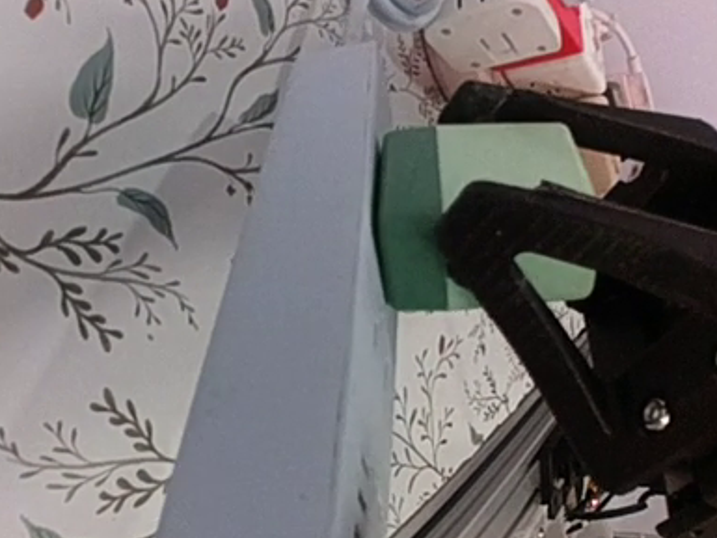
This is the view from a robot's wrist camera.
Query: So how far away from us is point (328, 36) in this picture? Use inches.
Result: Estimated at 11.1 inches.
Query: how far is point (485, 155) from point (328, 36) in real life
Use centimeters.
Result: 17.5 centimeters
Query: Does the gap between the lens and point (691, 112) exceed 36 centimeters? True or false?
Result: True.
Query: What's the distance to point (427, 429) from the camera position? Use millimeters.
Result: 332 millimeters.
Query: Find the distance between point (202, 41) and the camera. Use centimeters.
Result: Maybe 21.4 centimeters.
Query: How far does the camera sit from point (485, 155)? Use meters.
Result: Looks like 0.133 meters.
